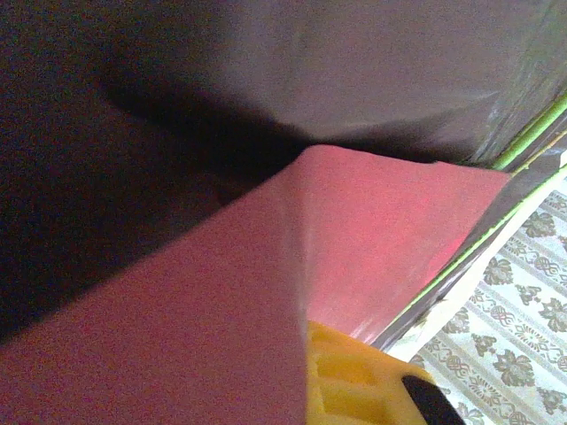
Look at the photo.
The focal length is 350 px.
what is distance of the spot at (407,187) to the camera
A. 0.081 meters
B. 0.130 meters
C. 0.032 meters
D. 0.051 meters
B
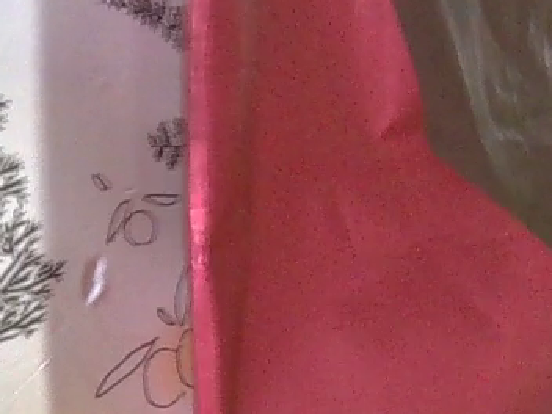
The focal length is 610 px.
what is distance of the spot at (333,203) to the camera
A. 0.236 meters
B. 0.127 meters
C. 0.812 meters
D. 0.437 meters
B
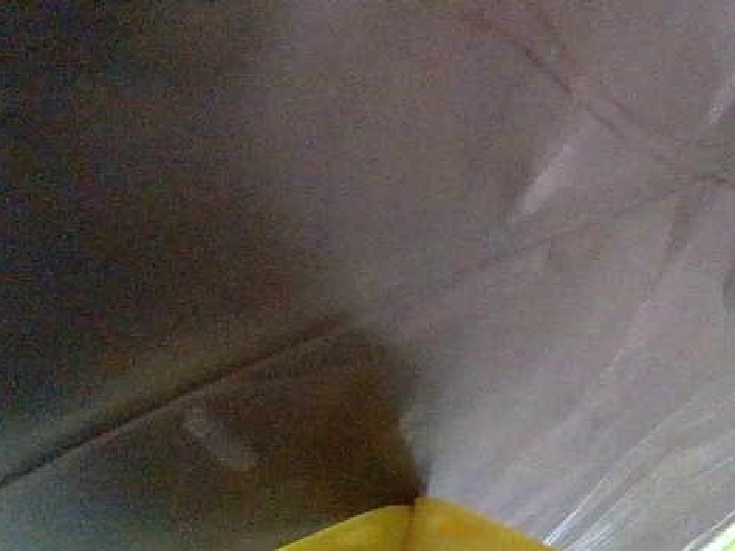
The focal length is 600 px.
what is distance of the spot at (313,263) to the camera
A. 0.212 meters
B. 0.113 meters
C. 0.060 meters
C
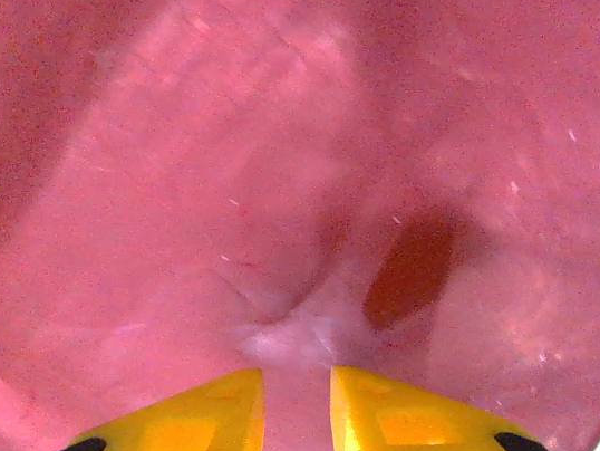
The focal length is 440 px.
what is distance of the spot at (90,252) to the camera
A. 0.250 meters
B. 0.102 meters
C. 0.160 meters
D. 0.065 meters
B
